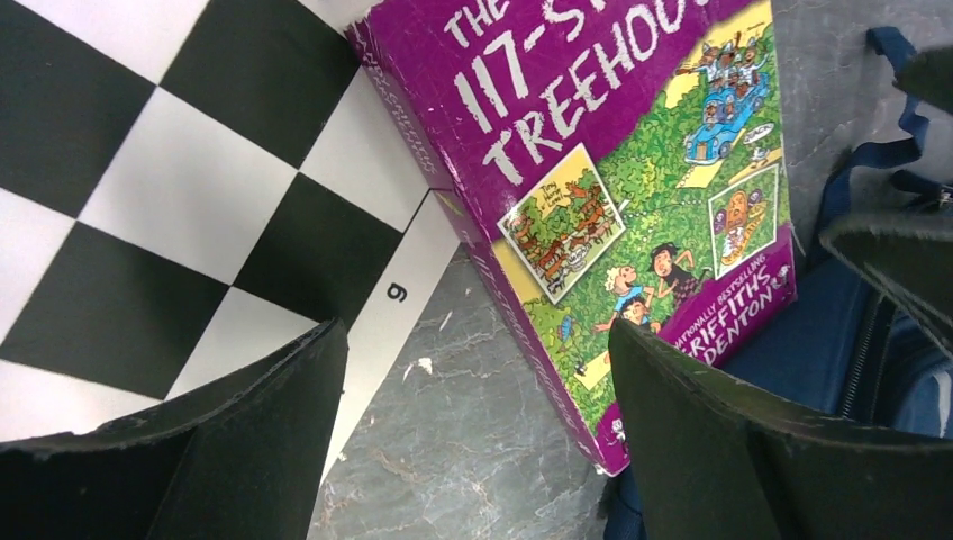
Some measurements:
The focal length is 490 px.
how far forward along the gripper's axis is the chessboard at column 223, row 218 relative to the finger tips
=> approx. 1.3 cm
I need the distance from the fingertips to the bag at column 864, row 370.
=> approx. 16.3 cm
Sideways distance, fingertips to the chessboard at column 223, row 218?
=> 6.8 cm to the left
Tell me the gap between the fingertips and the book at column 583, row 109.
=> approx. 7.5 cm
